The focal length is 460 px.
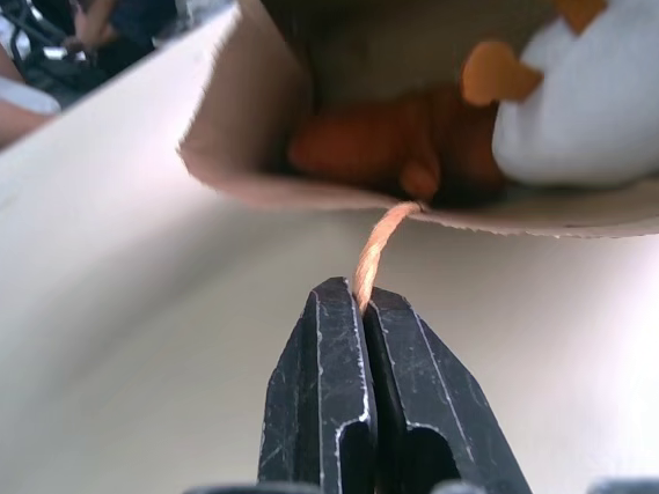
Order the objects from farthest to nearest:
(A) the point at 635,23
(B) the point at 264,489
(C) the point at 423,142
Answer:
(C) the point at 423,142 → (A) the point at 635,23 → (B) the point at 264,489

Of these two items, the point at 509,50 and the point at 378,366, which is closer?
the point at 378,366

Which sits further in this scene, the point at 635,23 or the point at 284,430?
the point at 635,23

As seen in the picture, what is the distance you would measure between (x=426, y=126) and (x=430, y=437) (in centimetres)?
13.5

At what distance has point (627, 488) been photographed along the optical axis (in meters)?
0.049

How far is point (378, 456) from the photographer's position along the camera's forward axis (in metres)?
0.061

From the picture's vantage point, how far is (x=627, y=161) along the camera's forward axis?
13.1 centimetres

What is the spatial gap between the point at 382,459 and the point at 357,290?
0.098 ft

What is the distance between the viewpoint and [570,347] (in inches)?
6.17

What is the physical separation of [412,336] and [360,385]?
0.014 m

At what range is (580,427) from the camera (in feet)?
0.467

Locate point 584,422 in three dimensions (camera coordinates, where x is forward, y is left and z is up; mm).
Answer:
(143, -79, -55)

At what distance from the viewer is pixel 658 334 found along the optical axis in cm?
15.1

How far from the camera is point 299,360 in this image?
0.068 metres

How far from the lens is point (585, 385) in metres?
0.149

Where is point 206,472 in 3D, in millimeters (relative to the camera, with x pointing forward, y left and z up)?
(174, 47, -87)

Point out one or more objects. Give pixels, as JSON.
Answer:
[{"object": "brown furry toy", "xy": [380, 146]}]
